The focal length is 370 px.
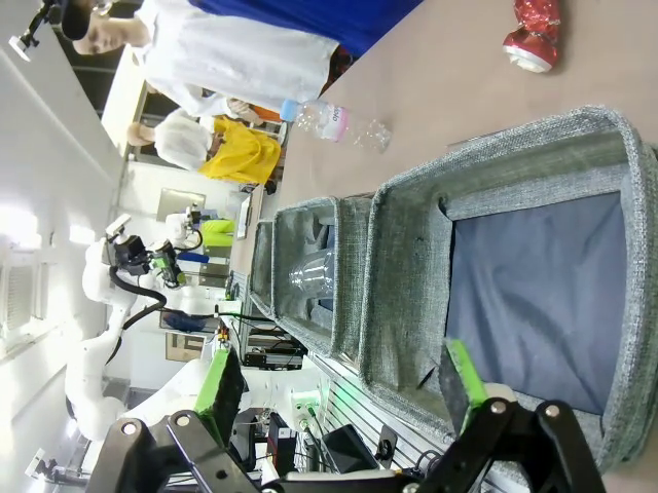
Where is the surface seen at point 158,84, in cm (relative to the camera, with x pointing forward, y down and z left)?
(119.4, -64.0, 64.4)

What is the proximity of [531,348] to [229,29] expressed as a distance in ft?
3.911

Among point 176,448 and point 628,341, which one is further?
point 628,341

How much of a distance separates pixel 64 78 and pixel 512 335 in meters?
3.783

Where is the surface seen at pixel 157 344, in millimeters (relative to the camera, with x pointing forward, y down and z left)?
(5122, 1368, 2616)

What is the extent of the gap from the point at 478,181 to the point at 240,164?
2.352 meters

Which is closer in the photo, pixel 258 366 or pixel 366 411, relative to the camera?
pixel 366 411

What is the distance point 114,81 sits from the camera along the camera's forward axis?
4272 millimetres

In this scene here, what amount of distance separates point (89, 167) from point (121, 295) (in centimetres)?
386.0

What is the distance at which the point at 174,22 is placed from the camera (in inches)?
37.89

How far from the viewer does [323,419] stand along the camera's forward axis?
3.144 feet

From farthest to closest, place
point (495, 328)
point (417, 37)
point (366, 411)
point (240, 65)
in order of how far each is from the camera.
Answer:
point (240, 65)
point (366, 411)
point (417, 37)
point (495, 328)

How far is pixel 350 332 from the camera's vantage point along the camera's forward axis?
1.554 feet

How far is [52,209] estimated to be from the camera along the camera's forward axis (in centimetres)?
283.6

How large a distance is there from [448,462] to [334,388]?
925 mm

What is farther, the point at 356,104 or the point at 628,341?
the point at 356,104

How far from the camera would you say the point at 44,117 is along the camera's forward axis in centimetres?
232.0

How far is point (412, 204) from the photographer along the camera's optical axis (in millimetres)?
405

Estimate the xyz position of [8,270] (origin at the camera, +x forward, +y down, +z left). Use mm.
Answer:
(2028, 120, 2406)

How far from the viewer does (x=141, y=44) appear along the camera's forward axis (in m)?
1.042

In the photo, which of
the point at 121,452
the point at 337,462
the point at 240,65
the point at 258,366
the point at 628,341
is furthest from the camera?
the point at 258,366

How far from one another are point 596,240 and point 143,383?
19.897 feet

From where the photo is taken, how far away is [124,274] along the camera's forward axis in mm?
912
